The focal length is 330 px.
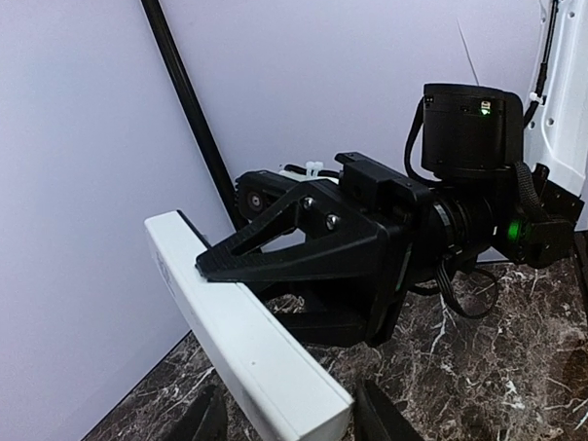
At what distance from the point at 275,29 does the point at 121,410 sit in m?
0.772

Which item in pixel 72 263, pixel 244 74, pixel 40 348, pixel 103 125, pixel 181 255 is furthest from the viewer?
pixel 244 74

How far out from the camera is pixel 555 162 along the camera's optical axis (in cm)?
18.6

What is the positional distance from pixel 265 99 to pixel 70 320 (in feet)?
1.909

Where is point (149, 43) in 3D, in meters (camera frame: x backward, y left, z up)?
(-0.673, 0.344, 0.427)

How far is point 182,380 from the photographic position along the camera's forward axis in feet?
1.707

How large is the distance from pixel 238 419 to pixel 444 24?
0.673 m

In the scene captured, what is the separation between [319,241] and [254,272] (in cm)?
3.0

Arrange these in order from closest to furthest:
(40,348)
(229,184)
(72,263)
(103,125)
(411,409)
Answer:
1. (411,409)
2. (40,348)
3. (72,263)
4. (103,125)
5. (229,184)

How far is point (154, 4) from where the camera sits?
0.659 meters

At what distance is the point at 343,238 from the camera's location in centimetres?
13.9

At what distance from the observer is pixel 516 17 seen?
1.215 ft

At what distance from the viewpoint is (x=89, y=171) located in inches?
21.52

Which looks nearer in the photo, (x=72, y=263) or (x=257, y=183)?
(x=257, y=183)

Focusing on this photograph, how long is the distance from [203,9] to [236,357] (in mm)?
764

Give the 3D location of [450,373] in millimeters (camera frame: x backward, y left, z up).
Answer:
(-359, -197, -191)

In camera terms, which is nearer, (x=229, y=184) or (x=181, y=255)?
(x=181, y=255)

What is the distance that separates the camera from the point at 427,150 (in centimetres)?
20.4

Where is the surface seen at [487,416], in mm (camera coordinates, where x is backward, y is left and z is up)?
(-281, -214, -214)

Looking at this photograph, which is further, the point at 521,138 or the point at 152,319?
the point at 152,319

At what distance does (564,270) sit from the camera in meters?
0.410

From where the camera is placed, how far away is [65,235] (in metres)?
0.499

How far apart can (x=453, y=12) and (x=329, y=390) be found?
0.560 meters
